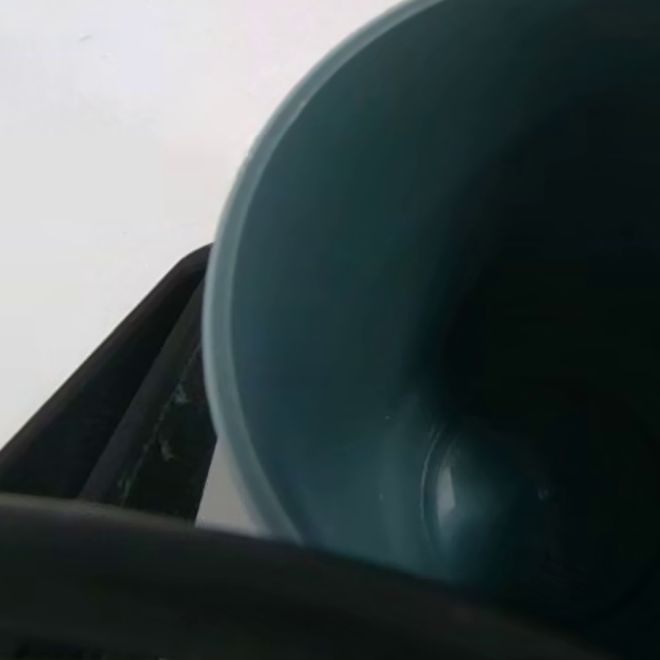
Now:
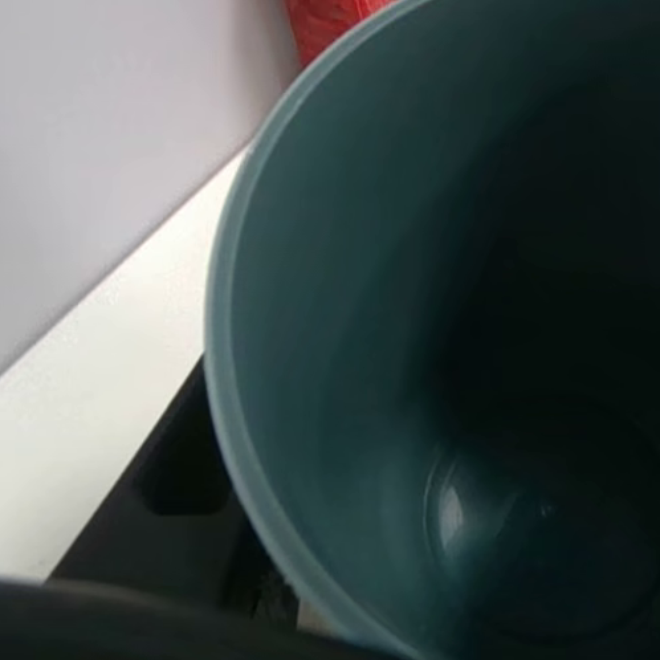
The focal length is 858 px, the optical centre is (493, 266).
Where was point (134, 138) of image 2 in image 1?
out of view
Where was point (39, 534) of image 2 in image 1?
out of view
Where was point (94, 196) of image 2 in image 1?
out of view
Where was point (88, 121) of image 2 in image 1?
out of view
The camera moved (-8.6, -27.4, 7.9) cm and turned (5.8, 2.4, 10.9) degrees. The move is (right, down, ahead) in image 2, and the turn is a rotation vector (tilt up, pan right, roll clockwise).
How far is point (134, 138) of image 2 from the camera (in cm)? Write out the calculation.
Match in image 1: out of view, so can't triangulate
Estimated depth ~ 27.1 cm
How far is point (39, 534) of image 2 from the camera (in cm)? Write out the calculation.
Match in image 1: out of view, so can't triangulate
Estimated depth ~ 24.7 cm
